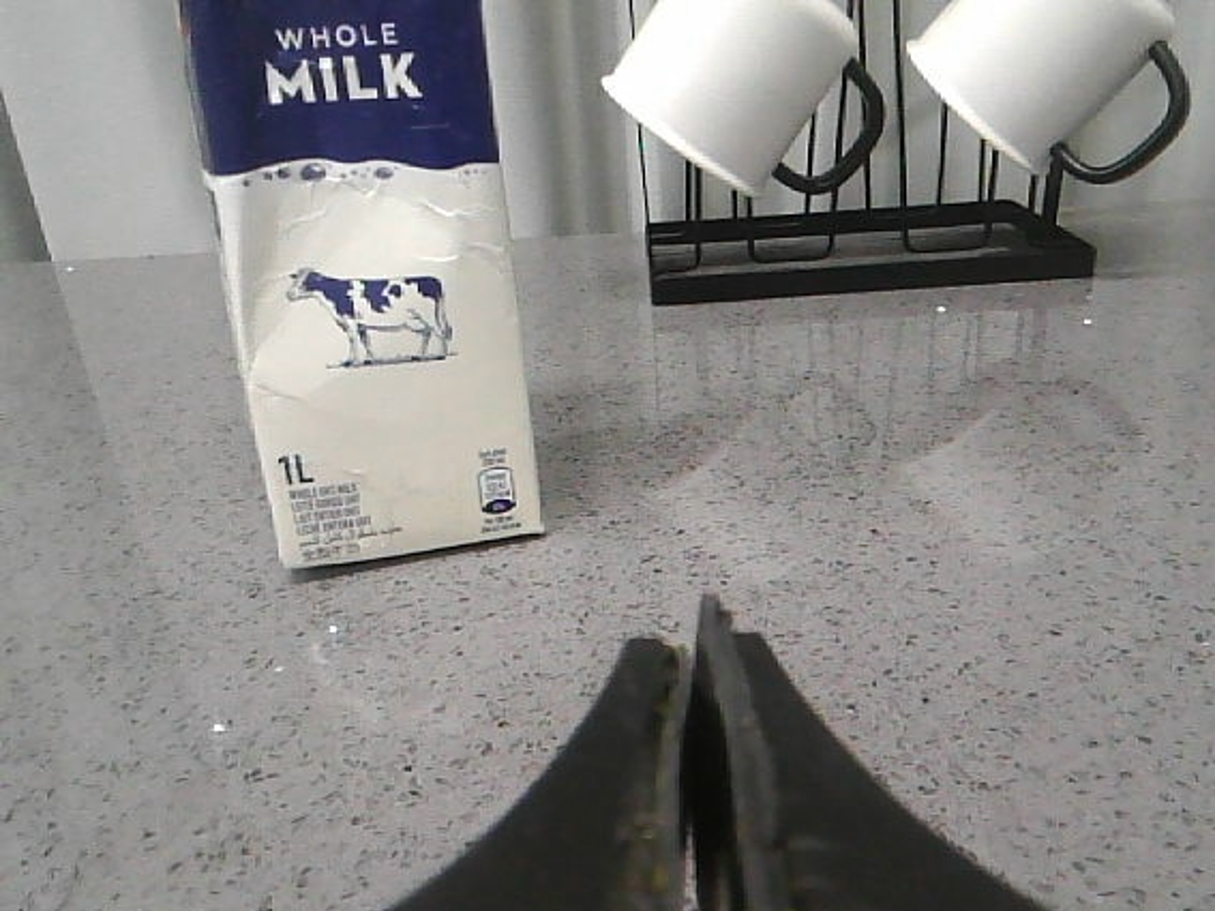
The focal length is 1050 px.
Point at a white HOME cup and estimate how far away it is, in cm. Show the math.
Pixel: (1025, 69)
Endpoints: (935, 91), (1188, 91)
Apparent span = 1188 - 935 = 253 px
Real span ~ 11.0 cm
Depth = focal length * real span / apparent span = 1050 * 11.0 / 253 = 45.7 cm
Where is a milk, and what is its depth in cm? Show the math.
Pixel: (354, 181)
Endpoints: (226, 286), (508, 249)
Apparent span = sqrt((508 - 226)**2 + (286 - 249)**2) = 284 px
Real span ~ 7.1 cm
Depth = focal length * real span / apparent span = 1050 * 7.1 / 284 = 26.2 cm
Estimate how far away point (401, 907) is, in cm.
6.1
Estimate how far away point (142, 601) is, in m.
0.302
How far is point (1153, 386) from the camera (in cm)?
40.6
